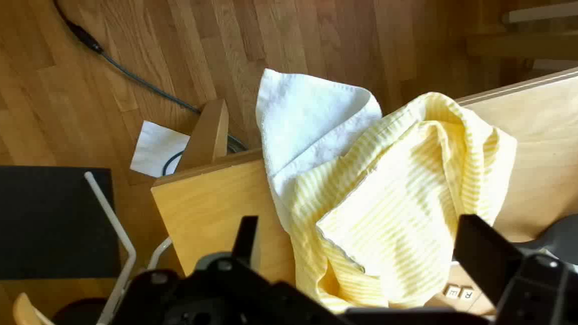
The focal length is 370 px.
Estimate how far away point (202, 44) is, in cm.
103.8
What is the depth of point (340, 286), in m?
0.400
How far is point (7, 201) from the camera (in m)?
1.111
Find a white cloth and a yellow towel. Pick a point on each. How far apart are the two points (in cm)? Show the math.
White cloth: pixel (162, 141), depth ~ 111.3 cm
Yellow towel: pixel (420, 174), depth ~ 42.6 cm
Gap across the image ~ 55.0 cm
Depth gap = 111.3 - 42.6 = 68.7 cm
Total distance = sqrt(gap across the image**2 + depth gap**2) = sqrt(55.0**2 + 68.7**2) = 88.0 cm
